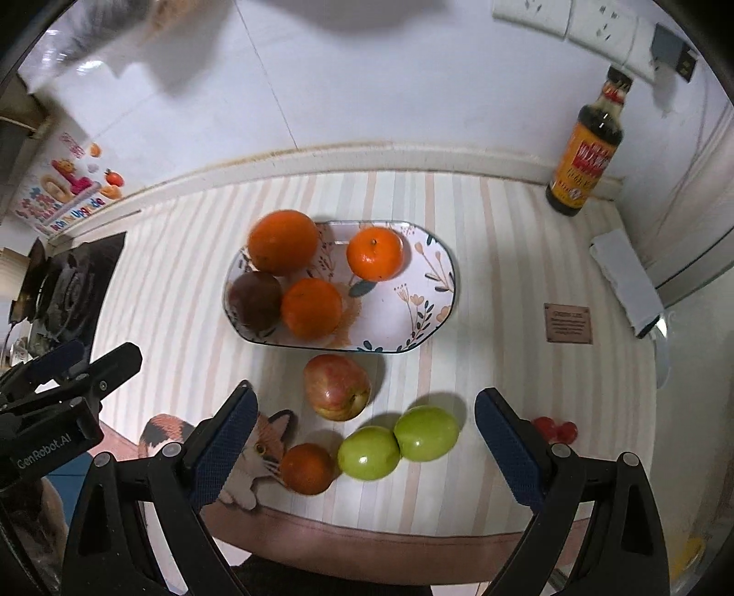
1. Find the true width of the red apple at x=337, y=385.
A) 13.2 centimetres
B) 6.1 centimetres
B) 6.1 centimetres
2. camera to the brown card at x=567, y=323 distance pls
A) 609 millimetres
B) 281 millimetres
B) 281 millimetres
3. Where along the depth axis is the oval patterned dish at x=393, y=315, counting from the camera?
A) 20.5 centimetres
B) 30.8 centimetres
B) 30.8 centimetres
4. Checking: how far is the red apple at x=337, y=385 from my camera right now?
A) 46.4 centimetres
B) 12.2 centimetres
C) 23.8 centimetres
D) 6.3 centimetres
C) 23.8 centimetres
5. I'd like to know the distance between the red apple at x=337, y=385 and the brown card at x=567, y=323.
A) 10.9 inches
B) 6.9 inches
A) 10.9 inches
